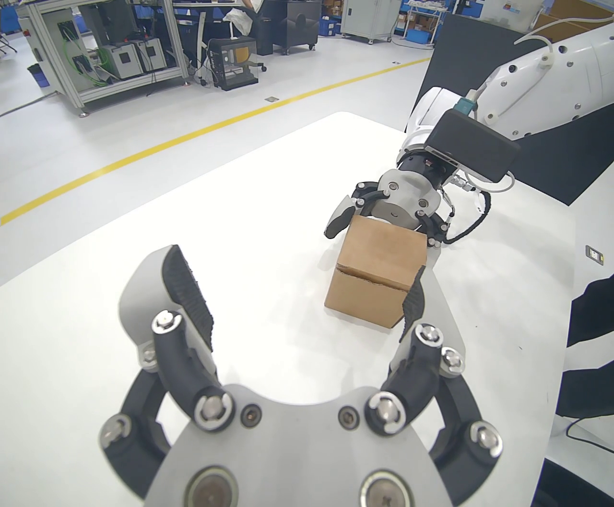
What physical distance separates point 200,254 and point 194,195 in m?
0.137

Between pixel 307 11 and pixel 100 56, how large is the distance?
10.185ft

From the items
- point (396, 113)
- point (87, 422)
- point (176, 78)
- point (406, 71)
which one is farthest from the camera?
point (406, 71)

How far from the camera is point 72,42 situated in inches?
66.05

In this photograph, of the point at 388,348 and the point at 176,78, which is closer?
the point at 388,348

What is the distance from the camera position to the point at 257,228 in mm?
356

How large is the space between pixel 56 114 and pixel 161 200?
10.197 feet

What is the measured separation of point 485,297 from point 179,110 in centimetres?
269.4

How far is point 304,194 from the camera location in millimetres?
410

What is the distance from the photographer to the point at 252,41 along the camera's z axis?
2.397m

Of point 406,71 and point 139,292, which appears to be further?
point 406,71

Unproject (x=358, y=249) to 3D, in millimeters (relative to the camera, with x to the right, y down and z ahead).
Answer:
(59, -7, 229)

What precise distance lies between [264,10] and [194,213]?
4545mm

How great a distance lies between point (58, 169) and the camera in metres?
1.507

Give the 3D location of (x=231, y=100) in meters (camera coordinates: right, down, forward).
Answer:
(-0.695, -1.604, 2.296)

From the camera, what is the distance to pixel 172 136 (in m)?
1.803

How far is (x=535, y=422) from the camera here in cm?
20.3

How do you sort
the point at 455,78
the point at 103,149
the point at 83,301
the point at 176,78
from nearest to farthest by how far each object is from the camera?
the point at 83,301 → the point at 455,78 → the point at 103,149 → the point at 176,78

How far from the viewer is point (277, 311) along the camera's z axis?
274 mm

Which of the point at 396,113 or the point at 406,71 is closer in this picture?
the point at 396,113

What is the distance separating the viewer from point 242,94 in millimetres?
2403

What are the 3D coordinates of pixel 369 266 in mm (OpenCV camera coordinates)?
(66, 9, 218)

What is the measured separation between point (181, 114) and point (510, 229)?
2.544 meters
